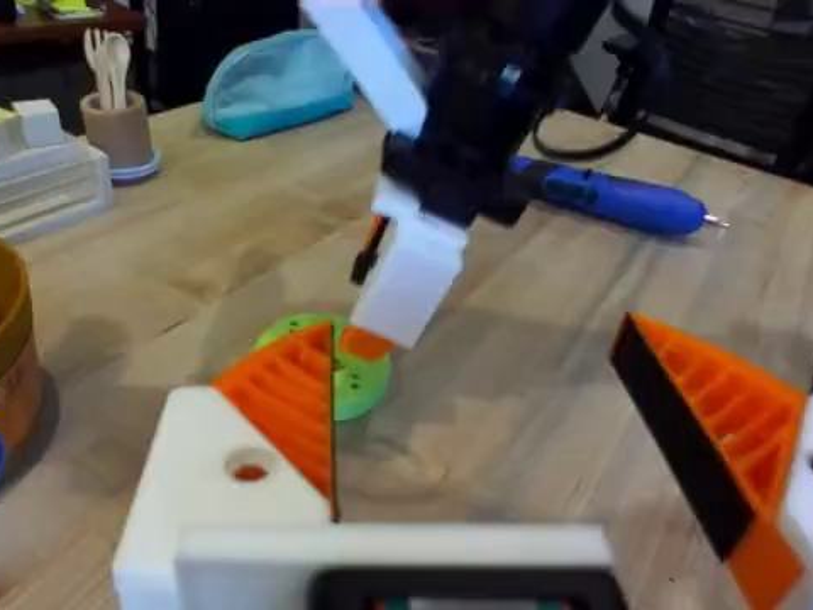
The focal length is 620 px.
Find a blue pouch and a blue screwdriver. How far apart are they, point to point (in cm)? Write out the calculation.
Blue pouch: at (280, 87), depth ≈ 71.4 cm
Blue screwdriver: at (644, 205), depth ≈ 60.1 cm
Gap across the image ≈ 39.5 cm
Depth gap = 71.4 − 60.1 = 11.3 cm
Total distance = √(gap across the image² + depth gap²) = √(39.5² + 11.3²) = 41.1 cm
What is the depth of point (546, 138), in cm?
81.2
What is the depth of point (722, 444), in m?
0.12
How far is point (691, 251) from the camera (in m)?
0.60
